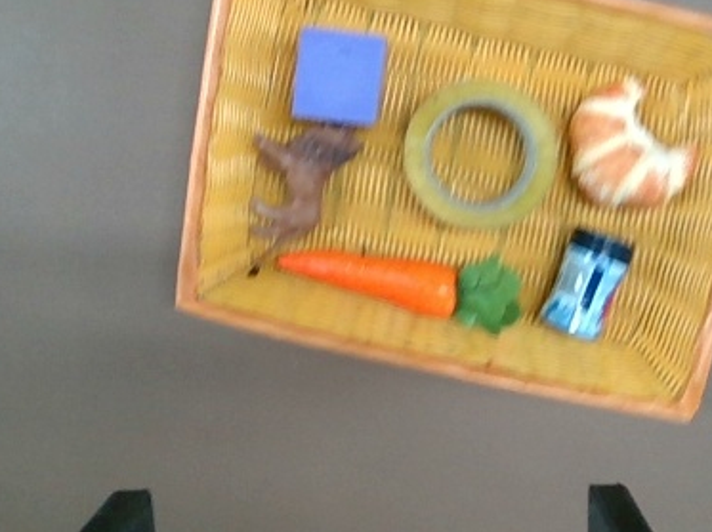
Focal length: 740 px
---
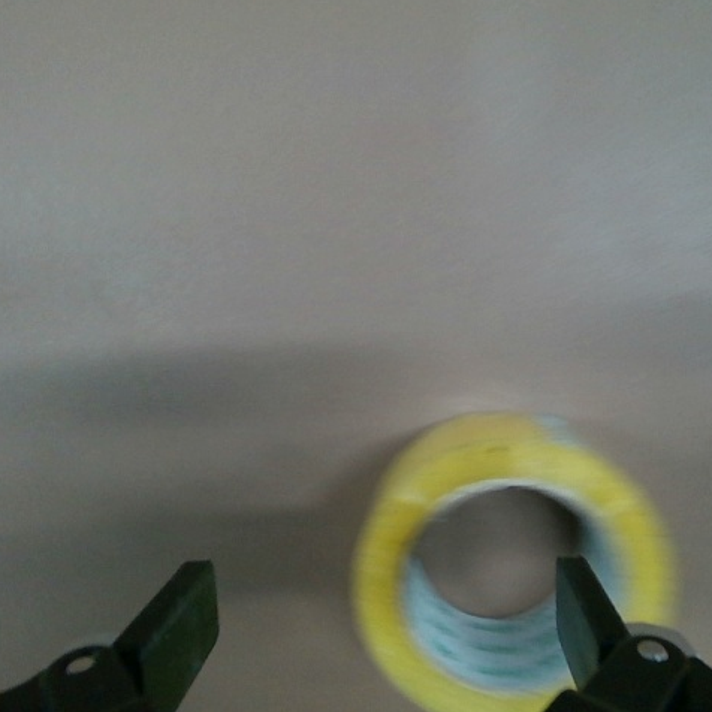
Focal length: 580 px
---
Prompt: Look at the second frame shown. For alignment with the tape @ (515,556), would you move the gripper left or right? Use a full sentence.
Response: The side of the gripper that the tape @ (515,556) is on is the right.

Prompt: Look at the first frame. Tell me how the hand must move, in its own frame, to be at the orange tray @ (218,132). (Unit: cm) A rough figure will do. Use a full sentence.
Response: I can touch the orange tray @ (218,132) with my fingertips by moving 13 cm to the left, 9 cm up and 38 cm forward.

